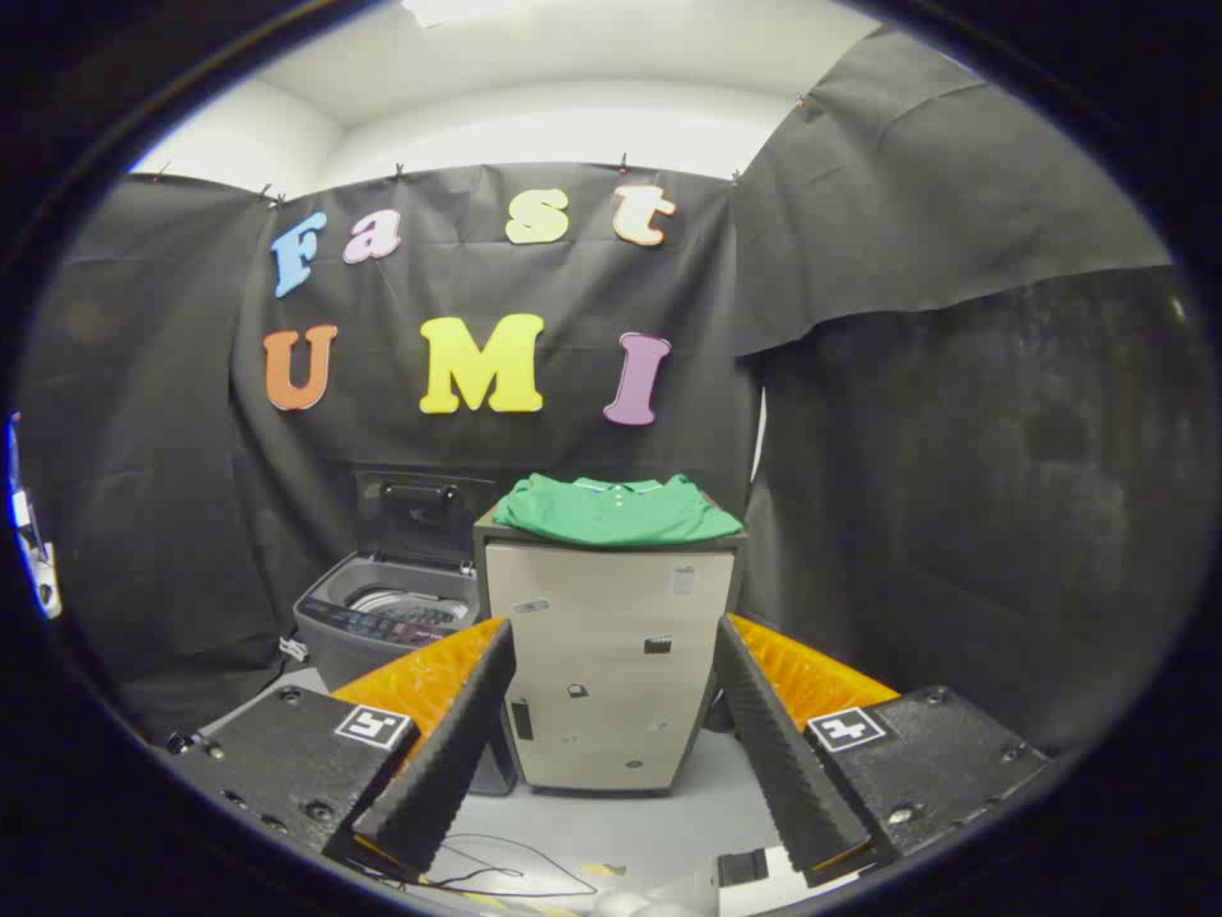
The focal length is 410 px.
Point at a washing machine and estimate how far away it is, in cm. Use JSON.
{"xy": [386, 618], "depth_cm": 61.6}
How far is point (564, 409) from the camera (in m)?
1.108
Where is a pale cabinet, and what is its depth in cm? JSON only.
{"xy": [609, 675], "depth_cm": 59.6}
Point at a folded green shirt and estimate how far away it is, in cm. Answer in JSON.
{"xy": [616, 510], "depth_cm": 60.8}
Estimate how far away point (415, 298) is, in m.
1.004
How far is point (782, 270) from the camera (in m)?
0.755
